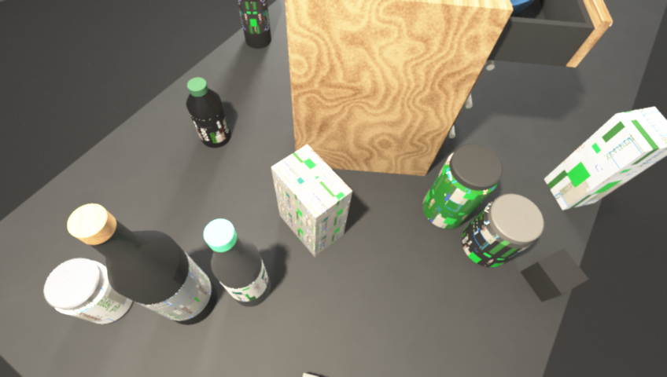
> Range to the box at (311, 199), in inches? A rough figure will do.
19in.
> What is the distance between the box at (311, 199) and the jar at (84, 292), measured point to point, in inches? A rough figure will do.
12in.
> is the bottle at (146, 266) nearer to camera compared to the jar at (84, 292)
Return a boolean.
True
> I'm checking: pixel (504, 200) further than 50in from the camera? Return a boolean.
False
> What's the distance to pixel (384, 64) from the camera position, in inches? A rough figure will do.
18in.
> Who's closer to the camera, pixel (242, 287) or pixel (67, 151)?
Pixel (242, 287).
